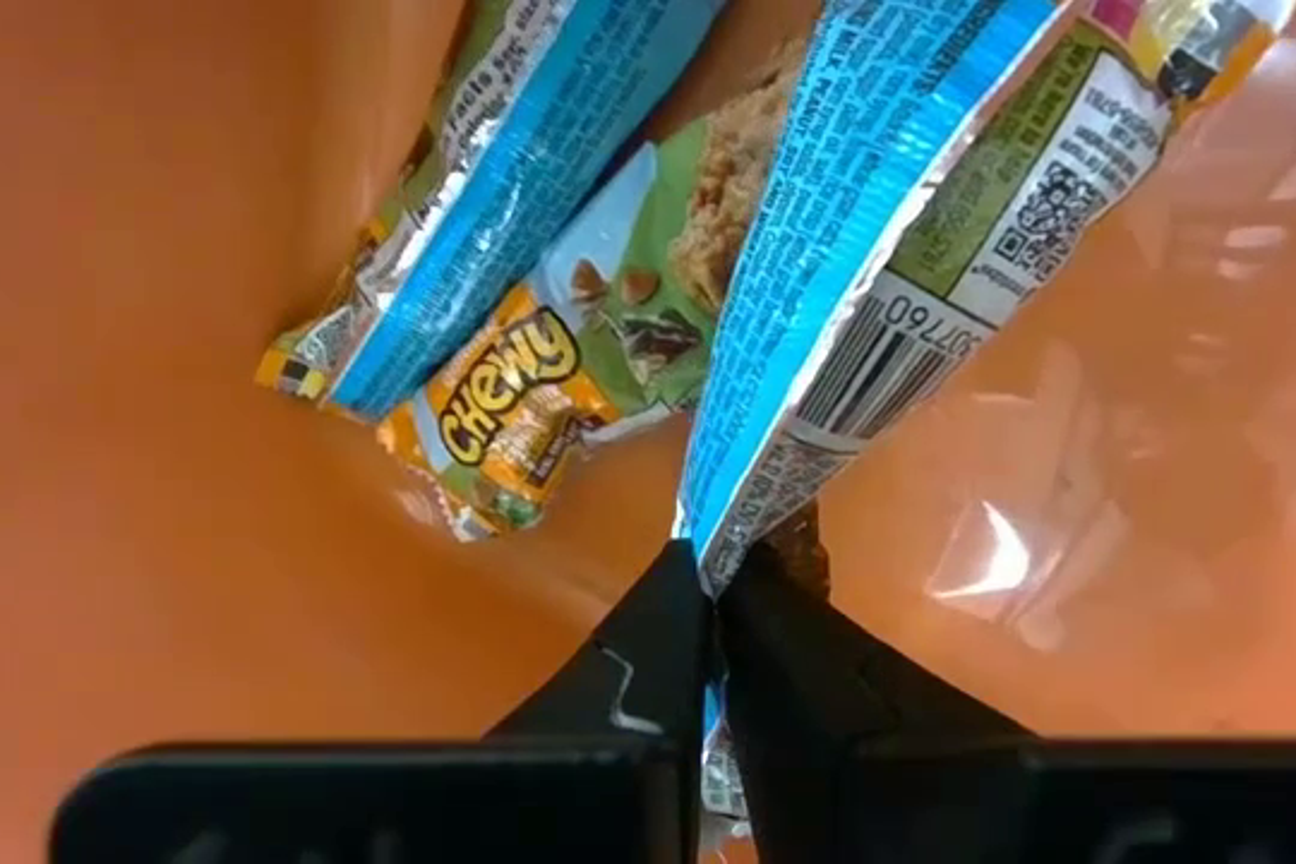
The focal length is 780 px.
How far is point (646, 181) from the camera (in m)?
0.122
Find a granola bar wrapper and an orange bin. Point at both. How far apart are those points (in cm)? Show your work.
Granola bar wrapper: pixel (898, 260), depth ≈ 7.3 cm
Orange bin: pixel (162, 574), depth ≈ 13.5 cm
Difference in the image plane ≈ 11.5 cm
Depth difference = 13.5 - 7.3 = 6.2 cm
Straight-line distance = √(difference in the image plane² + depth difference²) = √(11.5² + 6.2²) = 13.1 cm
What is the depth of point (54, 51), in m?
0.100
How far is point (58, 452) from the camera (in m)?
0.122
